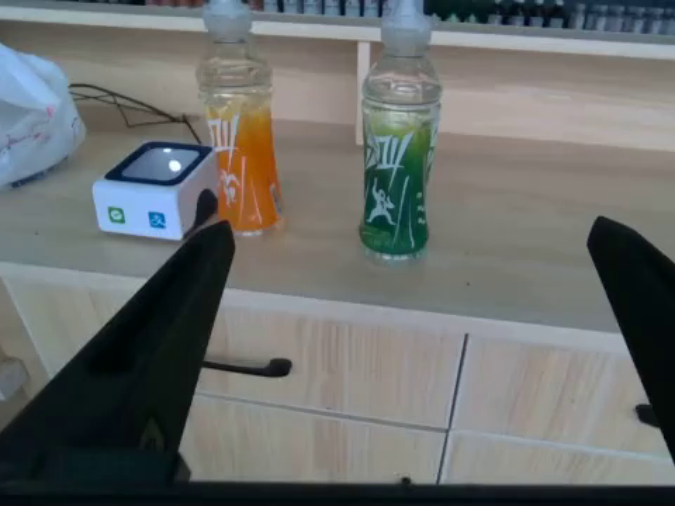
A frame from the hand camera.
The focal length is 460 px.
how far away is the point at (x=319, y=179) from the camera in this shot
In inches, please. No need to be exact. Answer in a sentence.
The distance from the camera to the point at (x=319, y=179) is 24 in.
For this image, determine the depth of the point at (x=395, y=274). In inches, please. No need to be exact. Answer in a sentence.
The distance from the camera to the point at (x=395, y=274) is 17 in.
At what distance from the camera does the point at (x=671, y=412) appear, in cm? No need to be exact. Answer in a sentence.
The z-distance from the camera to the point at (x=671, y=412) is 8 cm.
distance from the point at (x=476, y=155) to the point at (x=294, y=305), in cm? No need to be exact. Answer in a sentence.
The straight-line distance between the point at (x=476, y=155) and the point at (x=294, y=305) is 41 cm.
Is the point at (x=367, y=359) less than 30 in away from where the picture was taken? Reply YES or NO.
YES
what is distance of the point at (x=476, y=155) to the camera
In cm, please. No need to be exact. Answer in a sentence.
In camera coordinates, the point at (x=476, y=155) has a depth of 68 cm.
